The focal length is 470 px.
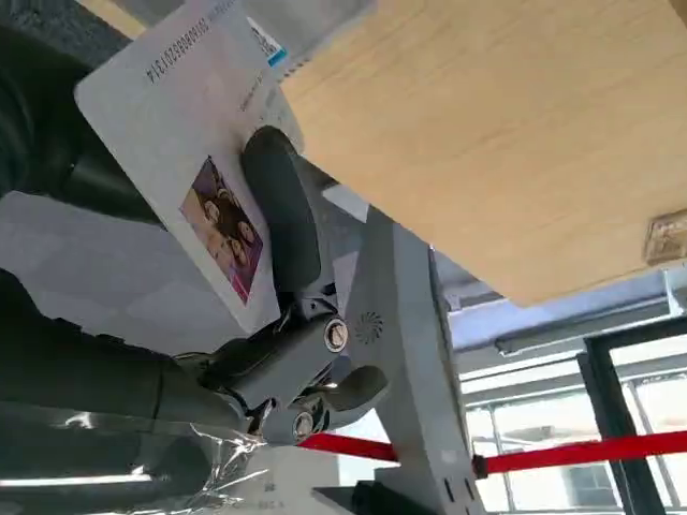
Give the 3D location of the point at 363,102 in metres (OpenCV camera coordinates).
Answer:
(0.010, -0.078, 0.236)

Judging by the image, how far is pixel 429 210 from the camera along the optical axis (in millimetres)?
340

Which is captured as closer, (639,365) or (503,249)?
(503,249)

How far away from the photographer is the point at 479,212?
0.35 meters

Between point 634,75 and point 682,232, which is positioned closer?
point 634,75

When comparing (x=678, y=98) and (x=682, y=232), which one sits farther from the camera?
(x=682, y=232)

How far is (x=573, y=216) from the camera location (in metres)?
0.37

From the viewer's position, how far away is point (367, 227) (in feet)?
4.75

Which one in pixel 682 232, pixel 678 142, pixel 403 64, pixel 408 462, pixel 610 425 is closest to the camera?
pixel 403 64

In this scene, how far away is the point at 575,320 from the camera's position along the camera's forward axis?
3.13 meters

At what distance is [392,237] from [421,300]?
0.21m

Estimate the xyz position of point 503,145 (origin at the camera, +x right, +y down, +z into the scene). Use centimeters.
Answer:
(9.4, -6.6, 28.3)

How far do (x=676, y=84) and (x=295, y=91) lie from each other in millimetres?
198

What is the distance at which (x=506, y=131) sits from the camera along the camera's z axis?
0.27 metres

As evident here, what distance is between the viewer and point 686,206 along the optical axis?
0.37m

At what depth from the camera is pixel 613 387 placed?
3.26m

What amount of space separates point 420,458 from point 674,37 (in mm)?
1032

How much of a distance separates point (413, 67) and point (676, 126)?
0.572 ft

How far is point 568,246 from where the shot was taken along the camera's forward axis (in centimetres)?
41.3

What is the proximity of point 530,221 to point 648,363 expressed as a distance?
3.69 m

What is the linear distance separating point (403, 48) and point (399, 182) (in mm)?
104

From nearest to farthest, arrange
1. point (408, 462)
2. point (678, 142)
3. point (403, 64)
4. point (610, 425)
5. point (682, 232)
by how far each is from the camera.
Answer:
1. point (403, 64)
2. point (678, 142)
3. point (682, 232)
4. point (408, 462)
5. point (610, 425)

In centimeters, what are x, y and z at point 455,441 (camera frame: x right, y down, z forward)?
(28.4, 47.2, 120.6)
